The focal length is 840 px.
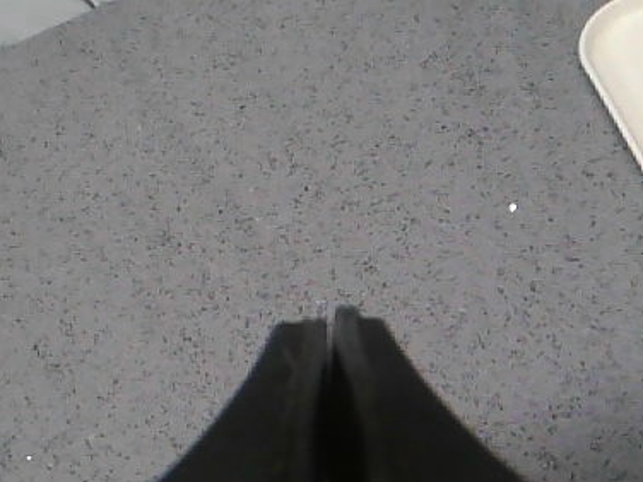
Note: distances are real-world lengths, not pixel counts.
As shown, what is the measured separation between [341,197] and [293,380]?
1.262ft

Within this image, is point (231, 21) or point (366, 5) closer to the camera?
point (366, 5)

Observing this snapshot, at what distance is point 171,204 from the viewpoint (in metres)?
0.523

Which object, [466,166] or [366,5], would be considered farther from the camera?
[366,5]

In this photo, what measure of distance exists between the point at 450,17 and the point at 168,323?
251mm

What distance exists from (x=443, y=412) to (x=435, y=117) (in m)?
0.406

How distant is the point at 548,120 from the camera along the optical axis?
45.5cm

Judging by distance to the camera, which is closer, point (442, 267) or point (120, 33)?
point (442, 267)

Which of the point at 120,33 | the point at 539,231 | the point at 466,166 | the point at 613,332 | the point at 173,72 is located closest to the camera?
the point at 613,332

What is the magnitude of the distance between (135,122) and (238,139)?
0.280 ft

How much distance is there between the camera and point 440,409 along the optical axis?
0.090 meters

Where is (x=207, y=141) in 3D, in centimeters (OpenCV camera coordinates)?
(-7.3, -6.4, 53.7)

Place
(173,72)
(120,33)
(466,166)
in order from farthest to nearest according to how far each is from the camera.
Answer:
(120,33) > (173,72) > (466,166)

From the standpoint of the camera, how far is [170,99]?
566 millimetres

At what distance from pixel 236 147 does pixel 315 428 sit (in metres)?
0.442

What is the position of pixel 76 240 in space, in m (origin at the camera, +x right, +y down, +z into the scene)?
(-0.156, -0.001, 0.538)

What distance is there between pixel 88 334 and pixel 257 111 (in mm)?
171

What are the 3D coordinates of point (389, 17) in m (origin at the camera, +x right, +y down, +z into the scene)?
(0.043, -0.143, 0.530)

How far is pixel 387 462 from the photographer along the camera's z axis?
7.9cm

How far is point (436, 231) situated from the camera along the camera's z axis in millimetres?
448

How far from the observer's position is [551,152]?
1.460 feet

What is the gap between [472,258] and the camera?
0.433 m

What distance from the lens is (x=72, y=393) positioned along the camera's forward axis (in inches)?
19.06
